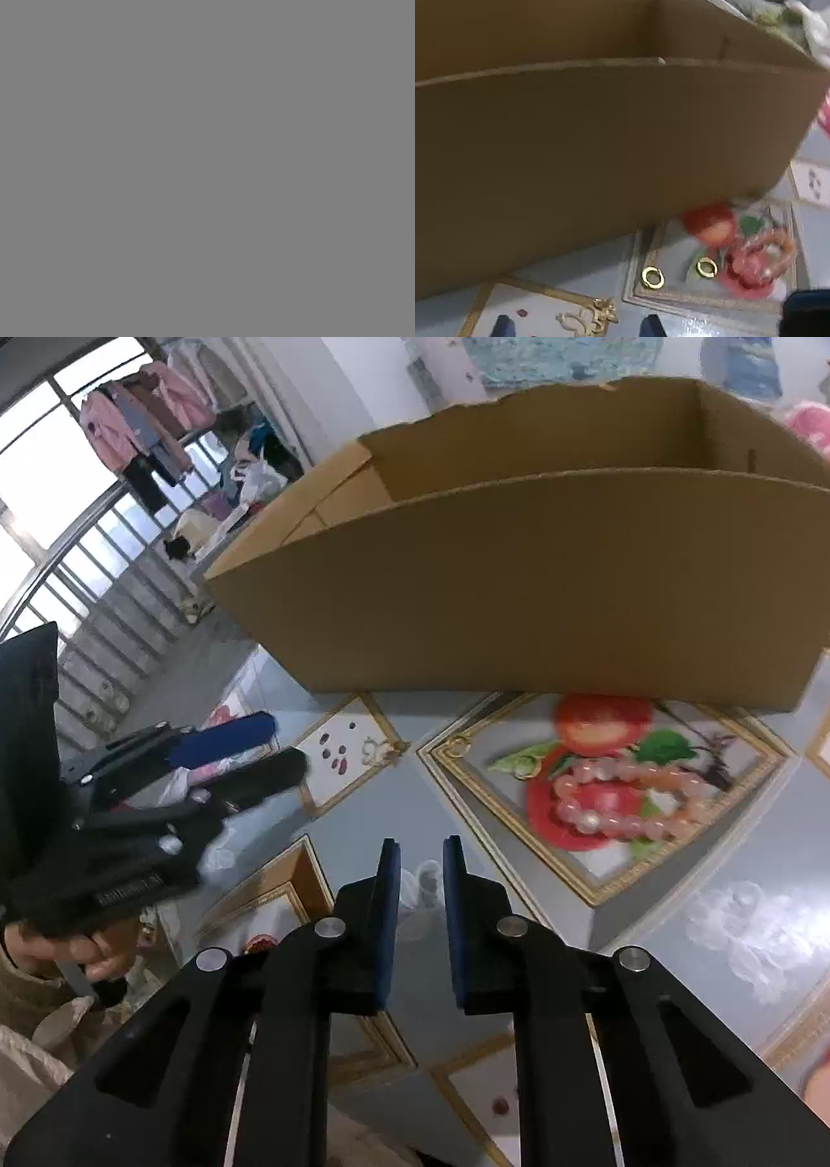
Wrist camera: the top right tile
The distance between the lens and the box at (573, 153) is 0.136 m.
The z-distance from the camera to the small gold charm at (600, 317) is 0.158 m.
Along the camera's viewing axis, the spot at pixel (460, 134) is 0.103 m out.
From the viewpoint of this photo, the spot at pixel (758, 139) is 0.209 m away.
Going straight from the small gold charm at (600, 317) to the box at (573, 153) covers 0.080 m.
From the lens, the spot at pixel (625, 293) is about 0.172 m away.
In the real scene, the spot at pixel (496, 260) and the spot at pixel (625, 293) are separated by 0.067 m, point to point.
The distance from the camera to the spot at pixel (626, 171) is 0.161 m.
